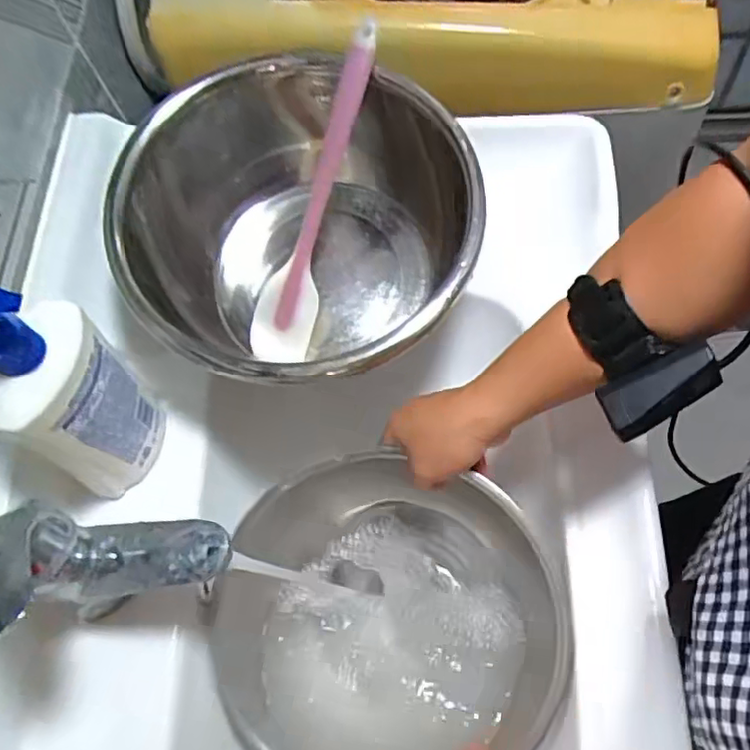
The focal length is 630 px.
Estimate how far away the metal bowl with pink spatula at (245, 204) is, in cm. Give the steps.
Opposite edges: (103, 218), (485, 218)
Actual size ~ 30.7 cm
Size in pixels = 485 - 103 = 382 px
Distance from the camera = focal length * actual size / size in pixels = 630 * 30.7 / 382 = 50.6 cm
